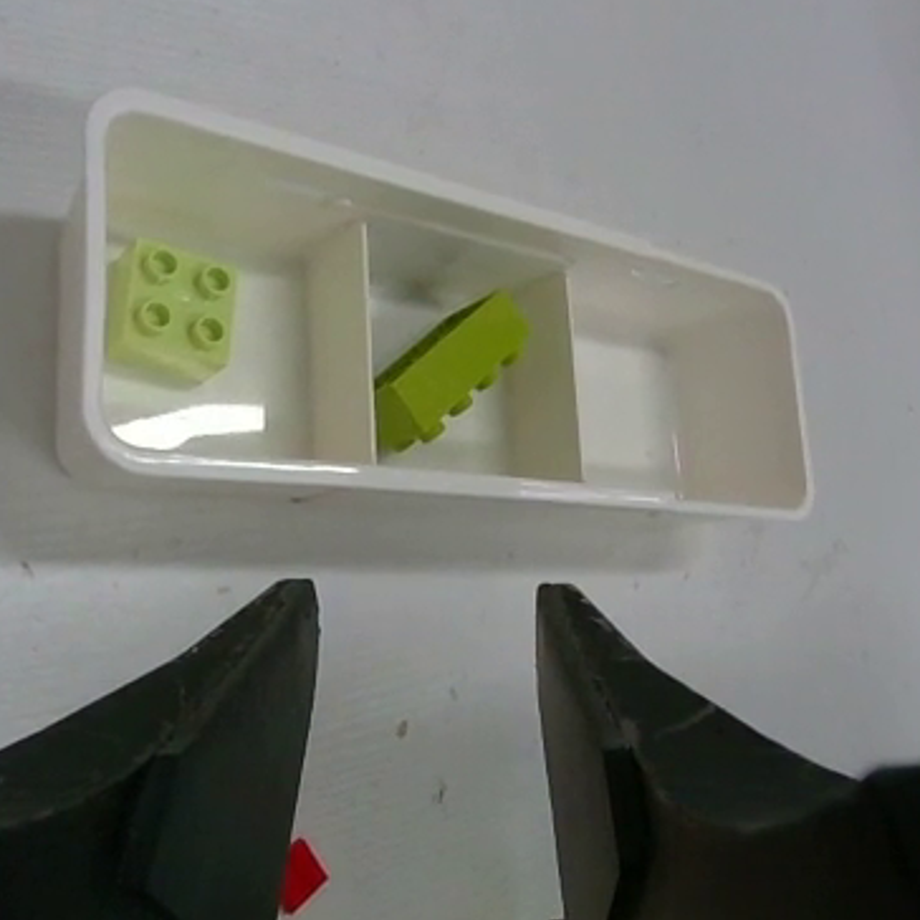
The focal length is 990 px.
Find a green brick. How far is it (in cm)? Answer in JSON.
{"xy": [173, 302], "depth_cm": 28.0}
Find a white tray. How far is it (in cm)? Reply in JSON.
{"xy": [650, 398], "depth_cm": 43.3}
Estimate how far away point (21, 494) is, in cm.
27.0
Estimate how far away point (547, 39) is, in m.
0.435
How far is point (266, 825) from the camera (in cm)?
11.0
